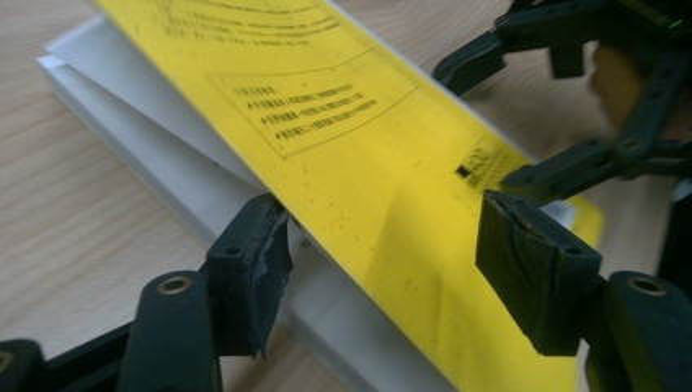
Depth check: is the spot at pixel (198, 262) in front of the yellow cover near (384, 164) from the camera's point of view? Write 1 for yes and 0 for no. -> 1
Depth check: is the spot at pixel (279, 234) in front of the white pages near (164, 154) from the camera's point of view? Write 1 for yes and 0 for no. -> 1
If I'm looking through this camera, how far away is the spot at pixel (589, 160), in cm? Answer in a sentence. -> From where the picture was taken, the spot at pixel (589, 160) is about 14.0 cm away.
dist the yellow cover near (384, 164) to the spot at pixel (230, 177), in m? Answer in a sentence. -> Measured point to point, the yellow cover near (384, 164) and the spot at pixel (230, 177) are 0.067 m apart.
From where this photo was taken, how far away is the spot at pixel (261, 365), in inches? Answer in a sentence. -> The estimated depth of the spot at pixel (261, 365) from the camera is 4.7 in.
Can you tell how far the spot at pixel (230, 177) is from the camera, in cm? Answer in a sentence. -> The estimated depth of the spot at pixel (230, 177) from the camera is 14.3 cm.
